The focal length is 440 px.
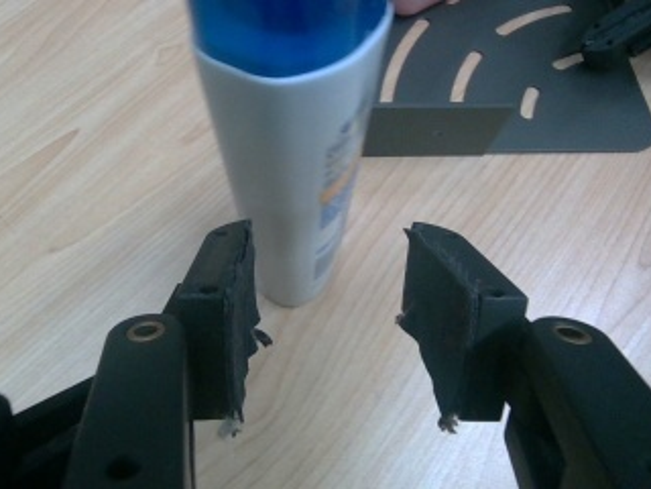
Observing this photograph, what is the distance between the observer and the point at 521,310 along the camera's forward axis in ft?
0.251

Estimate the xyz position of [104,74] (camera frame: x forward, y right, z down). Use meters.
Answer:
(0.259, -0.135, -0.104)

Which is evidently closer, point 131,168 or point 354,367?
point 354,367

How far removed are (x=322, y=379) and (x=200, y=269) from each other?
12.8 cm

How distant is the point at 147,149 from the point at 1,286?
3.98 inches

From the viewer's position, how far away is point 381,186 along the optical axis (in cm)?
23.9

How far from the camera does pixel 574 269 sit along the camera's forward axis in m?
0.226

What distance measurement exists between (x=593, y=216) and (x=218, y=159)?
200mm

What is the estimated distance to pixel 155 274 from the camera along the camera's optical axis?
211 mm

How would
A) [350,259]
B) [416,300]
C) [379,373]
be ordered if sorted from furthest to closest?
[350,259]
[379,373]
[416,300]

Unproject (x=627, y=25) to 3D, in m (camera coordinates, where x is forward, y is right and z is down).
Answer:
(0.254, 0.165, -0.120)

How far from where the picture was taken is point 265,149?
0.095 m

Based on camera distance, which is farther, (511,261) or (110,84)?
(110,84)

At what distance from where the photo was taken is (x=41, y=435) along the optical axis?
0.204 feet

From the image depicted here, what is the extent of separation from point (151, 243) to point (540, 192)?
20.5 cm

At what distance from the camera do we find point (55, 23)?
273mm

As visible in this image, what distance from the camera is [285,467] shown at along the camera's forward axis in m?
0.182
